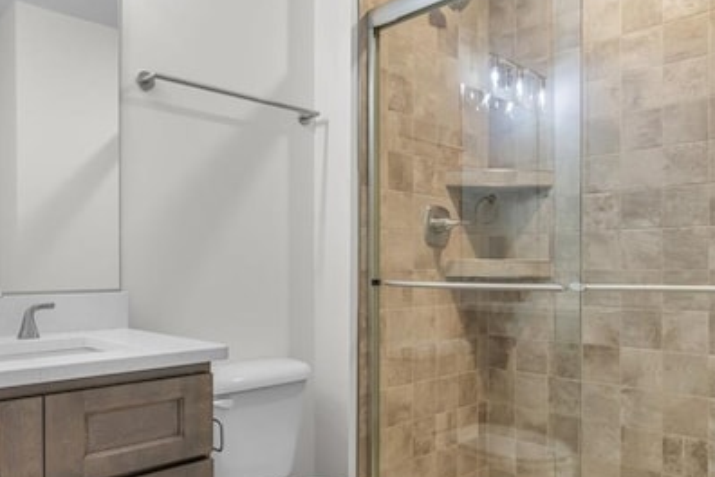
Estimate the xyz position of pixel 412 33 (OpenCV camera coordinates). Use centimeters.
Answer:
(19, -71, 225)

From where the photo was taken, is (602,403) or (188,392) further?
(602,403)

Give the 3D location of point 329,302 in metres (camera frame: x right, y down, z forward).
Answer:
(-0.10, 0.23, 2.24)

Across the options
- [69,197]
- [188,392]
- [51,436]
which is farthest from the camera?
[69,197]

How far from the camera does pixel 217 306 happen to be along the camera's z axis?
2032 millimetres

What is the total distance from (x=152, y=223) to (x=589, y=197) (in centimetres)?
163

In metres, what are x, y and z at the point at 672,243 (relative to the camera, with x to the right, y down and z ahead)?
(1.14, 0.02, 2.28)

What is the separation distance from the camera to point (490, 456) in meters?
2.22

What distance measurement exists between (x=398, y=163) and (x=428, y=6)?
20.9 inches

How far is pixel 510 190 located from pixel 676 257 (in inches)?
28.2

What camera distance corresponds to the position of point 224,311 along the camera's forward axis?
6.73 ft

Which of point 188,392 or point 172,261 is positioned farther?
point 172,261

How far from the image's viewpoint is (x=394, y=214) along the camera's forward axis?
2.27m

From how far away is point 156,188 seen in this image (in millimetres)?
1906

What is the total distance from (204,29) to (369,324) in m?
1.12

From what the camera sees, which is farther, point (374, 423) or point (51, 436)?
point (374, 423)

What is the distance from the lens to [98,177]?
5.80ft

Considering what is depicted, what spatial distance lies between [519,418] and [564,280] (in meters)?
0.56

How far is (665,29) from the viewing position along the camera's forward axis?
2.34 m

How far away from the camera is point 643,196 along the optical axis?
2355 millimetres

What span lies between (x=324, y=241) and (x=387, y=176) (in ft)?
1.06

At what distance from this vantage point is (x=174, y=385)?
1.30 metres

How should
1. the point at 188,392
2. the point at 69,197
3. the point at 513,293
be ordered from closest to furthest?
the point at 188,392
the point at 69,197
the point at 513,293
